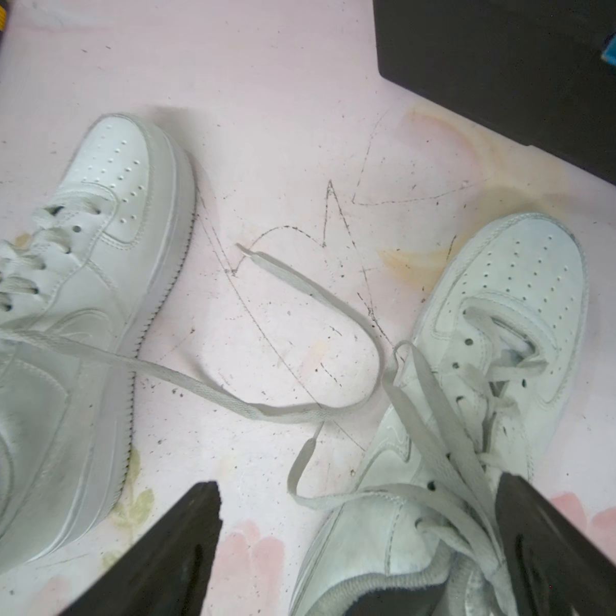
What is the projected distance from the fingertips to the shoes at [81, 321] along the approach direction? Tell me briefly.
=> 0.110m ahead.
how much left or right till im lined up with the shoes at [81, 321]
Tell me briefly.
=> Just about 0.160m to the left.
